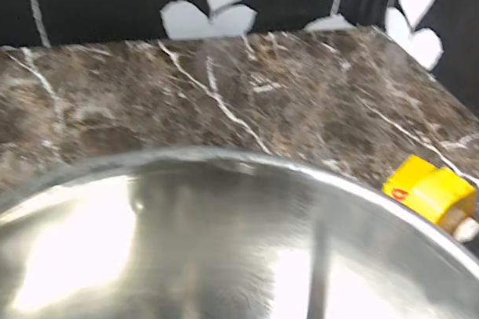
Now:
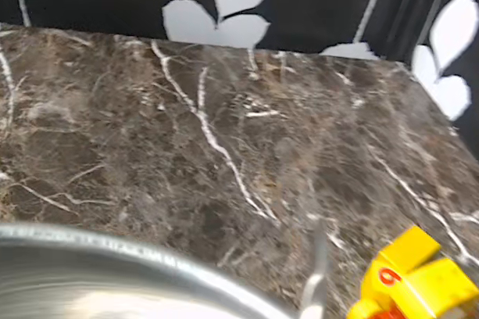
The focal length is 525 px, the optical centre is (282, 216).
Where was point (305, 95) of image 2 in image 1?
[300, 67]
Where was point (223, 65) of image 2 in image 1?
[224, 52]
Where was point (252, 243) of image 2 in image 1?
hidden
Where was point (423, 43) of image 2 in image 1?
[393, 5]
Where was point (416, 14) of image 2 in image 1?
out of view
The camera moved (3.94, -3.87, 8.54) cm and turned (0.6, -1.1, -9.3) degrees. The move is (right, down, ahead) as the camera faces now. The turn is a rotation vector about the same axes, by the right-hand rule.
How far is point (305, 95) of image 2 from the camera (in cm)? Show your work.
Same point in image 1: (300, 67)
Lens distortion: small, but non-square pixels can throw off triangulation
Estimated depth ≈ 61.8 cm
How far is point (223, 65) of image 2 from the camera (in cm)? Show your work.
Same point in image 1: (224, 52)
Lens distortion: small, but non-square pixels can throw off triangulation
Estimated depth ≈ 61.7 cm
